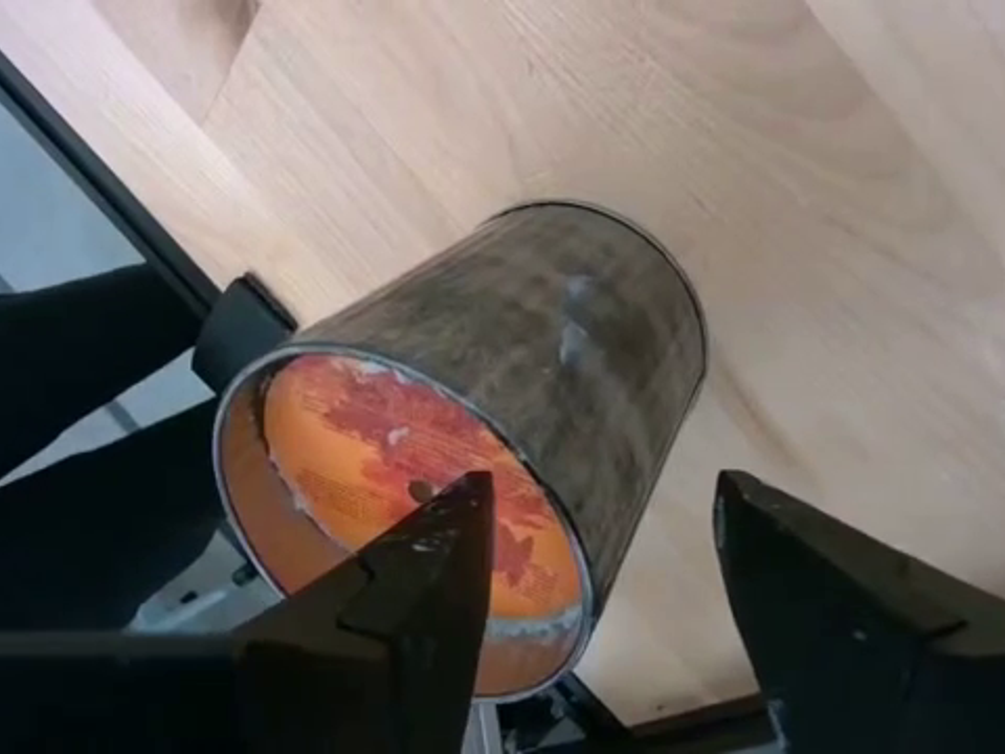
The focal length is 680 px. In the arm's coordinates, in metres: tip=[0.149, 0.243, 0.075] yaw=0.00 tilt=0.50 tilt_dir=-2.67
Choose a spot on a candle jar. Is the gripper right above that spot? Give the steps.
Candle jar: pixel (488, 419)
Where the gripper would land: (601, 495)
Offset right in the picture: about -0.017 m
Offset up in the picture: about 0.014 m
Picture right, in the arm's axes = (cos(yaw), sin(yaw)) = (cos(0.00), sin(0.00)) = (1.000, 0.000)
Picture up, in the arm's axes = (-sin(yaw), cos(yaw)) = (0.000, 1.000)
Move = offset right * picture right + offset up * picture up = -0.017 * (1.000, 0.000) + 0.014 * (0.000, 1.000) = (-0.017, 0.014) m
Target = tip + move = (0.149, 0.243) + (-0.017, 0.014) = (0.132, 0.257) m
Distance to move = sqrt((-0.017)^2 + 0.014^2) = 0.022 m
Lined up (within 0.02 m)? 0.022 >= 0.02, so no
